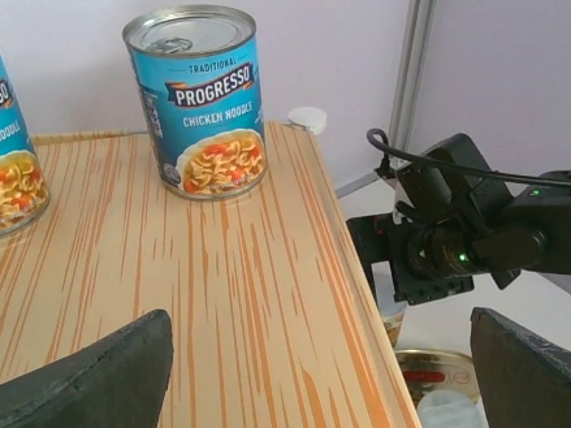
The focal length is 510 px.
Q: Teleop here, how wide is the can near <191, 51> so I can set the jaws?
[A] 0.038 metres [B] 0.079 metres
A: [B] 0.079 metres
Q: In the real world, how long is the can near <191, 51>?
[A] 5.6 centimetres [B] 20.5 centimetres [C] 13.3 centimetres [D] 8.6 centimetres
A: [C] 13.3 centimetres
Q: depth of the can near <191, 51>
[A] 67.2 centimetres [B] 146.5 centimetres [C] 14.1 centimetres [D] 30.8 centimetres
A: [D] 30.8 centimetres
